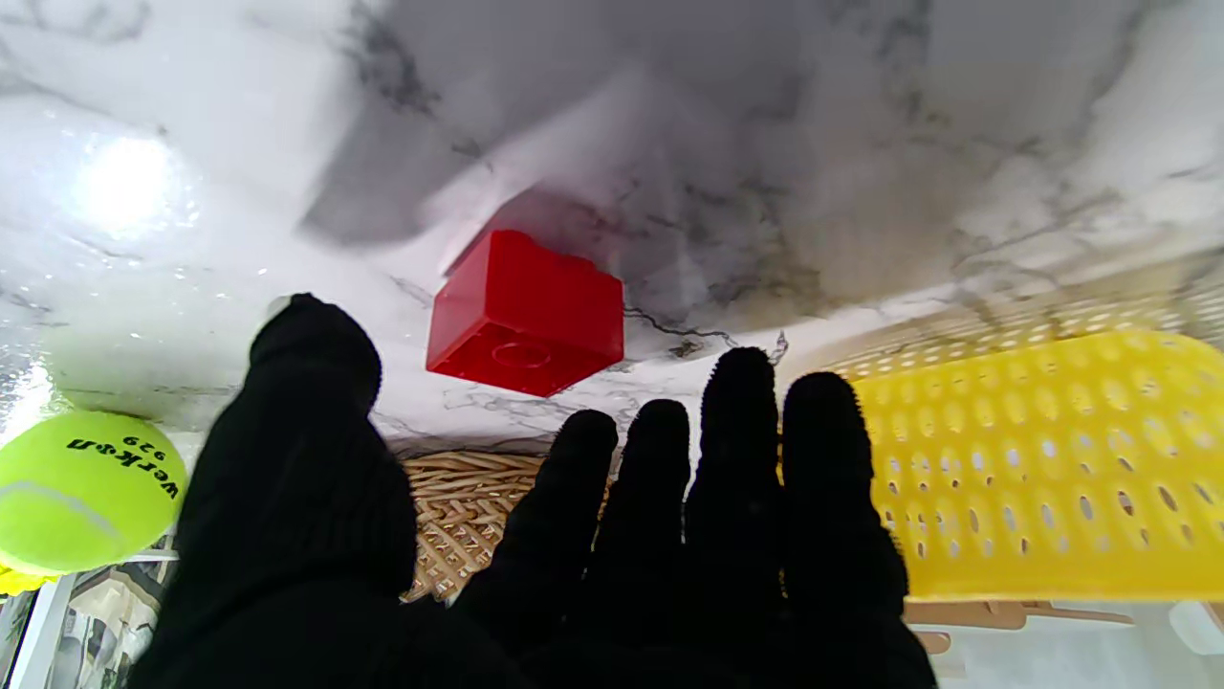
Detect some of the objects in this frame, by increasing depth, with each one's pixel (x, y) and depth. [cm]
- red toy block: [514, 313]; 9.8 cm
- yellow plastic basket: [1090, 467]; 11.4 cm
- green tennis ball: [79, 490]; 19.2 cm
- brown wicker basket: [465, 500]; 25.2 cm

